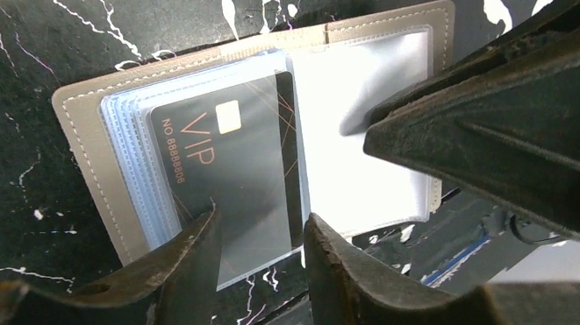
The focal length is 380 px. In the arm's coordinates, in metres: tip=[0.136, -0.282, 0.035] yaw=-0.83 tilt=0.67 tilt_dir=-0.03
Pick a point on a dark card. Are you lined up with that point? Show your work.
Dark card: pixel (238, 171)
Going straight down, the gripper lands at: (248, 209)
Error right in the picture ≈ -0.004 m
Error up in the picture ≈ 0.019 m
Picture right, in the arm's axes = (cos(yaw), sin(yaw)) = (cos(-0.83), sin(-0.83)) = (0.675, -0.738)
Picture up, in the arm's axes = (-sin(yaw), cos(yaw)) = (0.738, 0.675)
Move = error right * picture right + error up * picture up = -0.004 * (0.675, -0.738) + 0.019 * (0.738, 0.675) = (0.011, 0.016) m
Goal = tip + move = (0.136, -0.282) + (0.011, 0.016) = (0.147, -0.266) m
Length of the move = sqrt(0.011^2 + 0.016^2) = 0.019 m
Lined up (within 0.02 m)? 0.019 < 0.02, so yes
